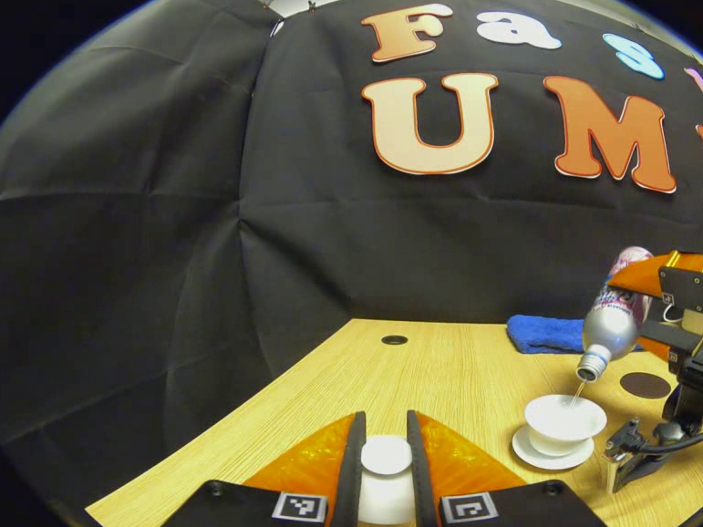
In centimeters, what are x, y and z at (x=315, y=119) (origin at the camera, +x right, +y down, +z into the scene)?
(-10.5, -44.4, 70.3)

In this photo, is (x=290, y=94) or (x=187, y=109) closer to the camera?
(x=187, y=109)

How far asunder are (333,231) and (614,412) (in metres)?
0.709

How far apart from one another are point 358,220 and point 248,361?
1.625ft

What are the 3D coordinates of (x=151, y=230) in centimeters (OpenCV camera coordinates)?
(-37.0, -8.0, 44.6)

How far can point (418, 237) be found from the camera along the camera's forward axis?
0.668 metres

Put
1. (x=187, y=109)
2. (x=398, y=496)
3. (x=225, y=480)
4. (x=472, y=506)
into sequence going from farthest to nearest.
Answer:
(x=187, y=109), (x=225, y=480), (x=398, y=496), (x=472, y=506)

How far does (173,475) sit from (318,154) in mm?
773

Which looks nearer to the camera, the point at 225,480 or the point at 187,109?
the point at 225,480

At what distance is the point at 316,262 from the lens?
0.736 m

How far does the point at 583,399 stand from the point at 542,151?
59.3cm

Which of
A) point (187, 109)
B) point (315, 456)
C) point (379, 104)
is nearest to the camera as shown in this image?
point (315, 456)

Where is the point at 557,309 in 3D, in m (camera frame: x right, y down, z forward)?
(0.509, 0.118, 0.585)

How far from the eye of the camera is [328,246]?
0.730 metres

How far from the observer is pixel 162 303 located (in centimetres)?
46.5

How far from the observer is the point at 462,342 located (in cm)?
56.3

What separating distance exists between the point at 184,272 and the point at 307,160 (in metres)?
0.428

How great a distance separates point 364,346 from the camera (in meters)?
0.576

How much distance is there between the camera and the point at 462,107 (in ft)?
1.853

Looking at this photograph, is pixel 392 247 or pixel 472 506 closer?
pixel 472 506

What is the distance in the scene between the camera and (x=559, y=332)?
0.494 meters

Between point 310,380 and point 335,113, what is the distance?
2.357ft

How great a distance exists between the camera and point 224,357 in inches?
23.86
